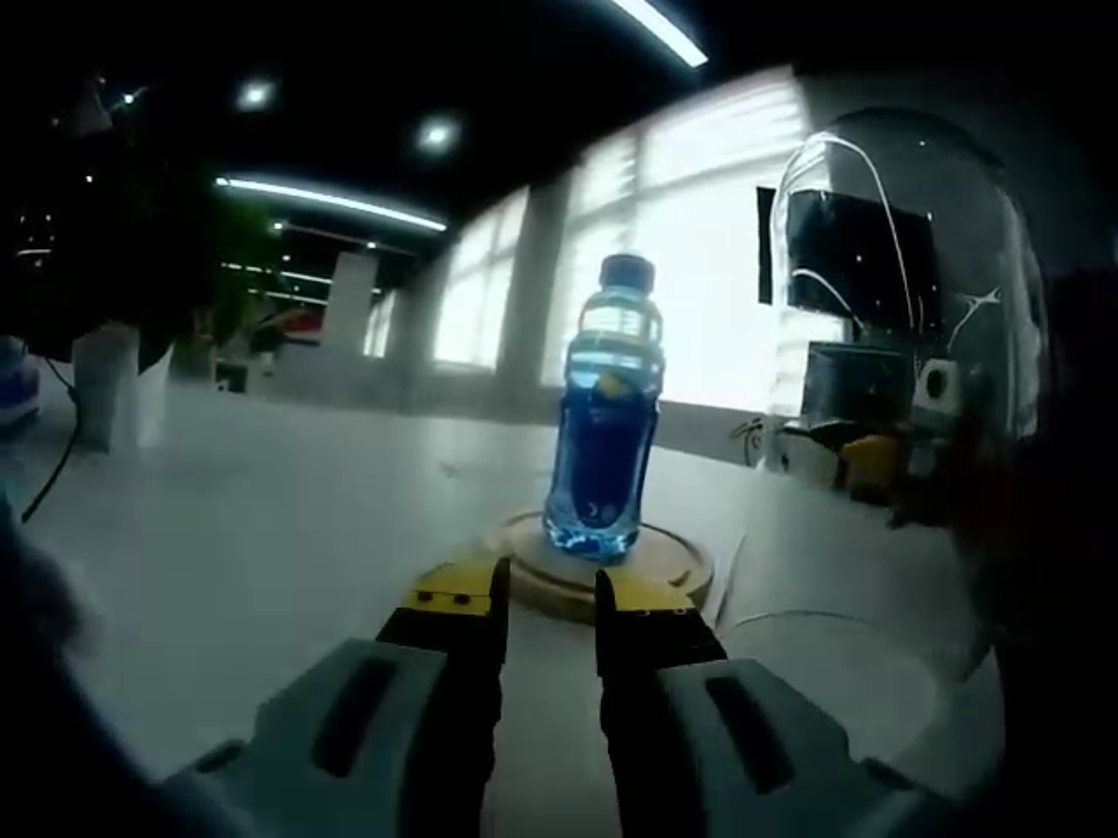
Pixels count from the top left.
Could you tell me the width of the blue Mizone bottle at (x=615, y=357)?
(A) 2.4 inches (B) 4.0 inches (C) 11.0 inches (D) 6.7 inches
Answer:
A
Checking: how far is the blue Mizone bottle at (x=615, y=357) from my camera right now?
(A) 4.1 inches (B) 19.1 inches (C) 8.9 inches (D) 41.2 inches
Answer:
C
